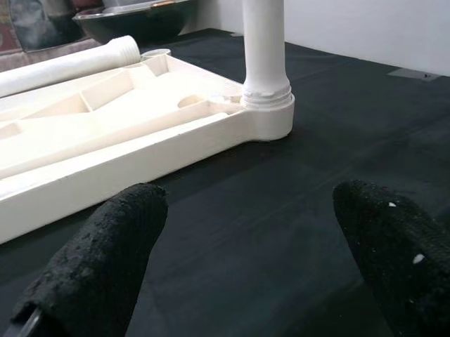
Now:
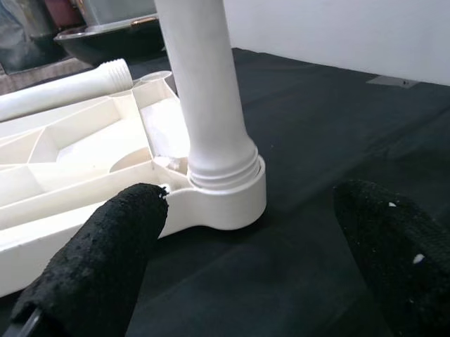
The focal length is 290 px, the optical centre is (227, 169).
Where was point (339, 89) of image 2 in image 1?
[359, 79]
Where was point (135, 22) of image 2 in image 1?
[154, 4]
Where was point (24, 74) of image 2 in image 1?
[42, 52]
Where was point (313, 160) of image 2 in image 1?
[332, 144]
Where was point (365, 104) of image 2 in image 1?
[385, 95]
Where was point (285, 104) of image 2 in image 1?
[303, 91]
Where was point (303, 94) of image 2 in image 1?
[322, 82]
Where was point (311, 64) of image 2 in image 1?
[330, 54]
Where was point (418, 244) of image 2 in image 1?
on the gripper
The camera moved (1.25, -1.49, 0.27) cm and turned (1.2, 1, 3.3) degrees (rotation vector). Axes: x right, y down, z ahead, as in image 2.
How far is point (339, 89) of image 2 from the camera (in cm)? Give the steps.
Match in image 1: (359, 79)
Lens distortion: small
Without the rotation = (359, 79) rotated by (-1.2, -1, -3.3) degrees = (347, 79)
Shift in y = 79 − 89 = -10 px
Pixels from centre = 79 − 169 = -90 px
Depth = (focal length × move down − pixels from centre × move ahead) / shift = (290 × (-1.49) − (-90) × 0.27) / (-10) = (-432.1 − (-24.3)) / (-10) = -407.8 / (-10) = 40.8 cm
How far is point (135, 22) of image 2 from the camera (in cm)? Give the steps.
Match in image 1: (154, 4)
Lens distortion: small
Without the rotation = (154, 4) rotated by (-1.2, -1, -3.3) degrees = (140, 16)
Shift in y = 16 − 22 = -6 px, too small to triangulate
Depth ≈ 70.5 cm
